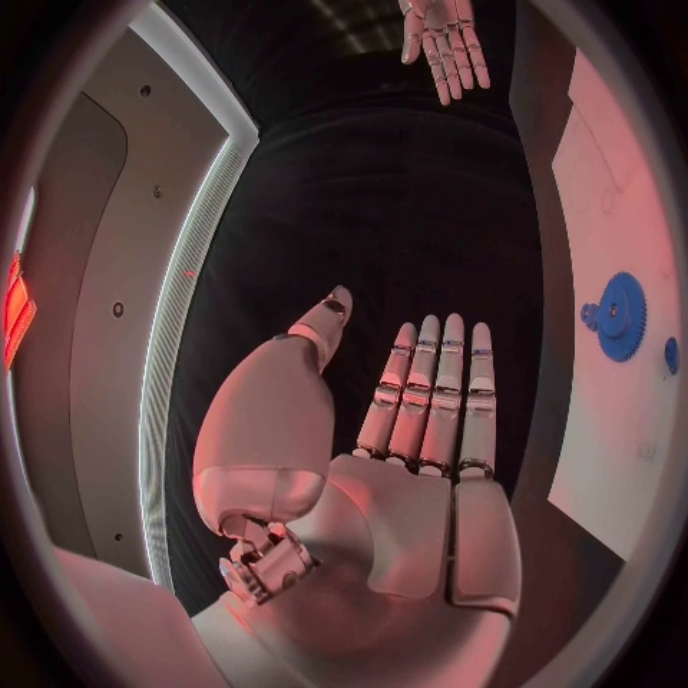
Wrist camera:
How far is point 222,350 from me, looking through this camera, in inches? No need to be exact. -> Roughly 31 inches
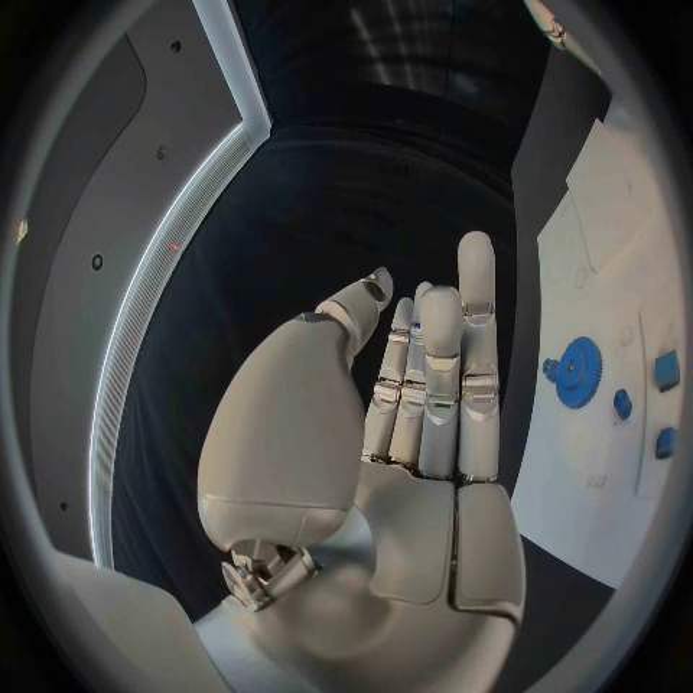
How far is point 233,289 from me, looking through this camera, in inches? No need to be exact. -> Roughly 28 inches
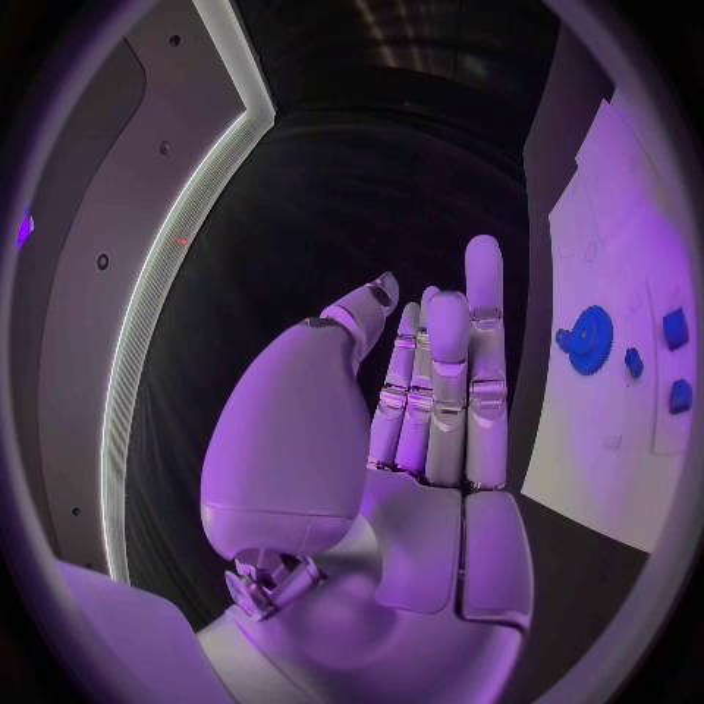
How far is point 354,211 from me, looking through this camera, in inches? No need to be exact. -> Roughly 26 inches
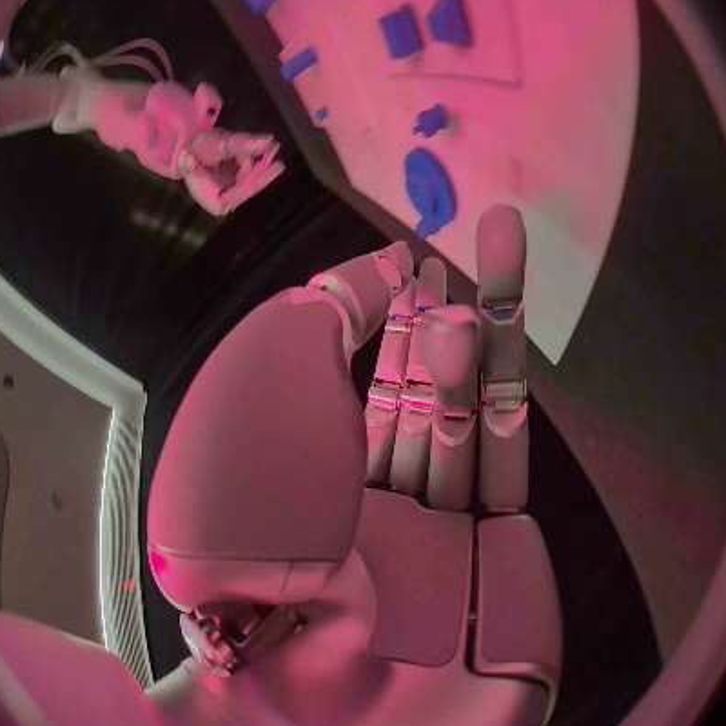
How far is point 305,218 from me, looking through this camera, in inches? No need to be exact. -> Roughly 36 inches
